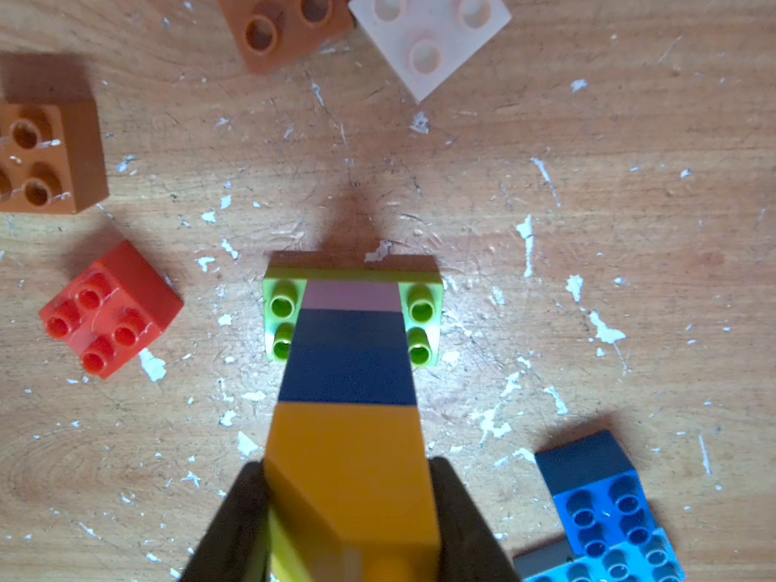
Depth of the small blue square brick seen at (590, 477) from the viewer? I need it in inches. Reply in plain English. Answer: In this image, the depth of the small blue square brick seen at (590, 477) is roughly 6.5 in.
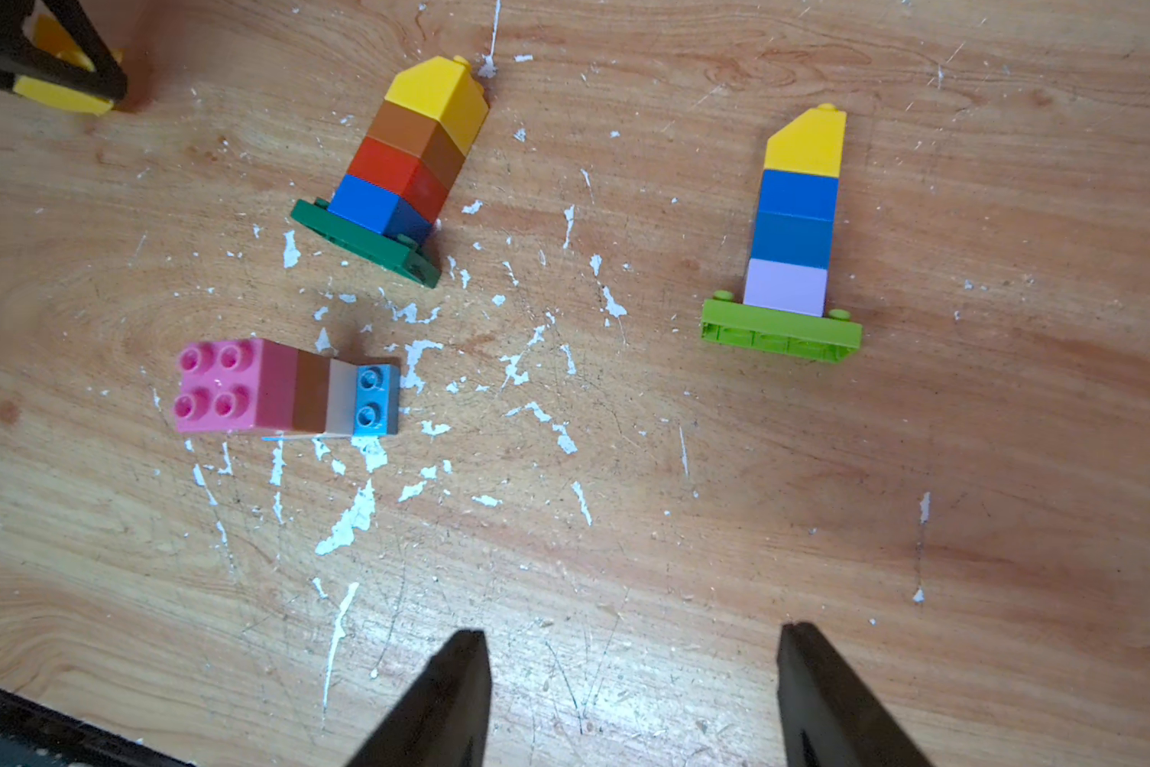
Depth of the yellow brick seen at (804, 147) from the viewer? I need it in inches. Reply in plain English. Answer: In this image, the depth of the yellow brick seen at (804, 147) is roughly 8.8 in.
